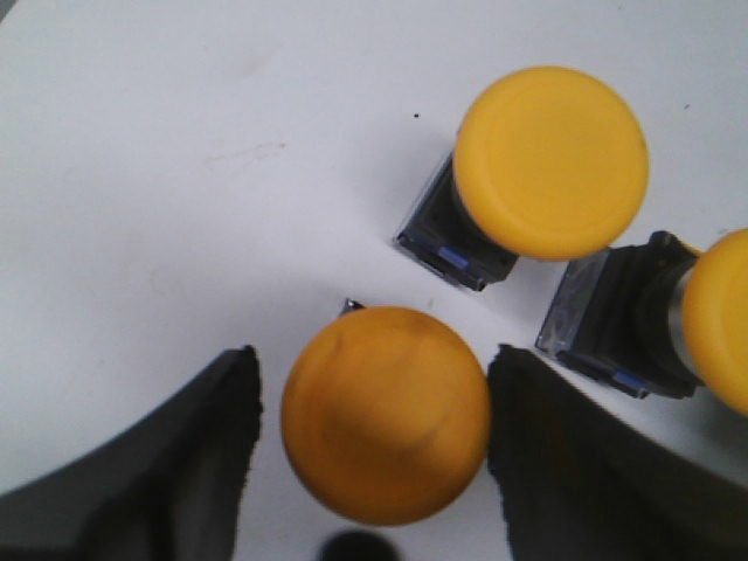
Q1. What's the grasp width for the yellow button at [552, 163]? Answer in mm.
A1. approximately 38mm

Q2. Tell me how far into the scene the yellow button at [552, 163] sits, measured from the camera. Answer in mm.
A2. approximately 109mm

